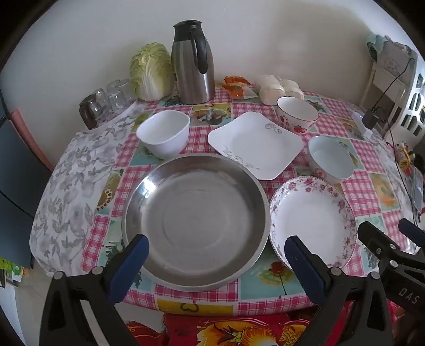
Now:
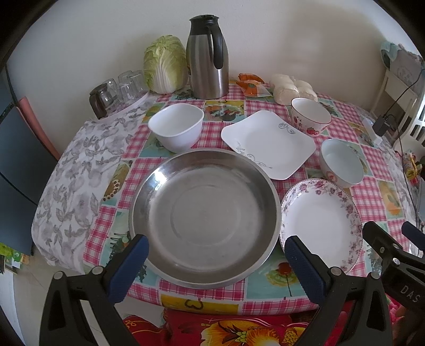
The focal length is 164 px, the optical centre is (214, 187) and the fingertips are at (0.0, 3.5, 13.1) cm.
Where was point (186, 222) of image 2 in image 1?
[176, 227]
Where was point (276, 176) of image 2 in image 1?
[264, 176]
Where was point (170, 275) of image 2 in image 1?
[165, 280]
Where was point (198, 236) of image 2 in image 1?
[189, 240]
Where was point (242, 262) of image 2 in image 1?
[233, 264]
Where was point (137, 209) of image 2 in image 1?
[129, 217]
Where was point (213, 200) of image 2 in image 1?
[202, 204]
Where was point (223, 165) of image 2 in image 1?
[211, 169]
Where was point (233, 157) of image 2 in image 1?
[220, 160]
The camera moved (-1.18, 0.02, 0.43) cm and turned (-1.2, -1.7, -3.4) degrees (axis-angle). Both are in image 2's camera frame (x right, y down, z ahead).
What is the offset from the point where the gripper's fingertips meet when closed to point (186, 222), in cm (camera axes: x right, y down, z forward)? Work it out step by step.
In image 1: (176, 227)
Lens distortion: small
Without the rotation = (176, 227) rotated by (1.2, 1.7, 3.4) degrees = (179, 221)
Disparity in x = 179 - 186 = -7 px, too small to triangulate
Depth ≈ 25.8 cm
Right of the camera ≈ -4.7 cm
Down from the camera ≈ 5.7 cm
Offset = (right, down, depth) - fingertips = (-4.7, 5.7, 25.8) - (0.0, 3.5, 13.1) = (-4.7, 2.2, 12.7) cm
Would the fingertips close on that exact spot? no
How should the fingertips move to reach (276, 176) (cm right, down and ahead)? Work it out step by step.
In image 1: (264, 176)
Lens distortion: small
Without the rotation = (264, 176) rotated by (1.2, 1.7, 3.4) degrees = (270, 176)
Disparity in x = 270 - 276 = -6 px, too small to triangulate
Depth ≈ 26.7 cm
Right of the camera ≈ 10.6 cm
Down from the camera ≈ -1.9 cm
Offset = (right, down, depth) - fingertips = (10.6, -1.9, 26.7) - (0.0, 3.5, 13.1) = (10.6, -5.4, 13.6) cm
Would the fingertips close on that exact spot? no
